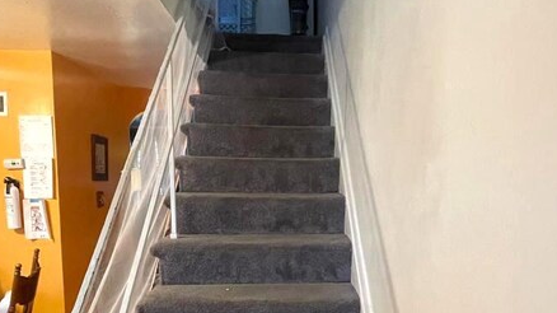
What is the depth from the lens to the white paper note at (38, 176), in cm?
316.8
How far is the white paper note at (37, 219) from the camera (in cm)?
320.7
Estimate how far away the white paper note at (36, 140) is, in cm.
312.7
